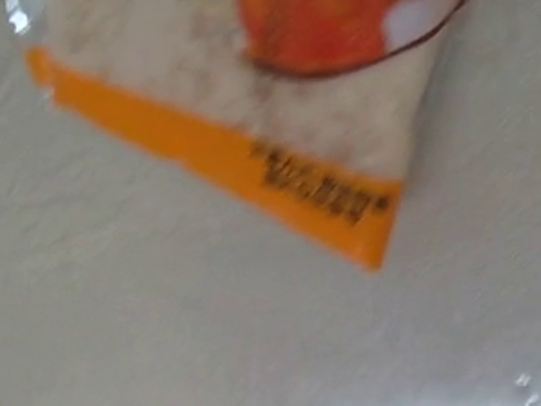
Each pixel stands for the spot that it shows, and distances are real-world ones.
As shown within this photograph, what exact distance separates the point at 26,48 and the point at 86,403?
0.346 ft

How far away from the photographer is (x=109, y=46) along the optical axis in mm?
155

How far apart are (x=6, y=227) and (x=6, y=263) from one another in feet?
0.040

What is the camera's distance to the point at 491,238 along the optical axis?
141mm

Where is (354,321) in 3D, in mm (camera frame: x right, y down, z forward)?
(20, 28, 163)

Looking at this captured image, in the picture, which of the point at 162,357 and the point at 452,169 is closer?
the point at 452,169

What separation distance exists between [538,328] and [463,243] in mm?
24

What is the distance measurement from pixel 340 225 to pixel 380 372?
0.049m

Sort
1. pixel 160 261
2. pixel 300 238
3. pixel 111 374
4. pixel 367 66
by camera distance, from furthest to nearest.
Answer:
pixel 111 374 → pixel 160 261 → pixel 300 238 → pixel 367 66

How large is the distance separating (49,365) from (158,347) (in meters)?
0.046

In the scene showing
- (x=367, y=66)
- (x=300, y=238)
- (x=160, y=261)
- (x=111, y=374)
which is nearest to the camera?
(x=367, y=66)

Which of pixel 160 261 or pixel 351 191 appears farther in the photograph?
pixel 160 261

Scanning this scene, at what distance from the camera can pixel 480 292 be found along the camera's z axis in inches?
5.74

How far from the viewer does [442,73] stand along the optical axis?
0.445ft

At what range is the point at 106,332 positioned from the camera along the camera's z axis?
205mm

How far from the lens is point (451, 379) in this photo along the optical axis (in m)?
0.156

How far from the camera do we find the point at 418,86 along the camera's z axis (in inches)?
4.89

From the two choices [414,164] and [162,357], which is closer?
[414,164]

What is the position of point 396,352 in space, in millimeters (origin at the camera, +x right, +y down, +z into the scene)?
(29, 35, 161)

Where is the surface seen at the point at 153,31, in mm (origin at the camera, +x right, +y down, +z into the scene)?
(-22, -33, 148)

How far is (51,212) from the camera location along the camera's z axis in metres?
0.199

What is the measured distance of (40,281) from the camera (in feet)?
0.692

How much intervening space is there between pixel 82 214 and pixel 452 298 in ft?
0.326
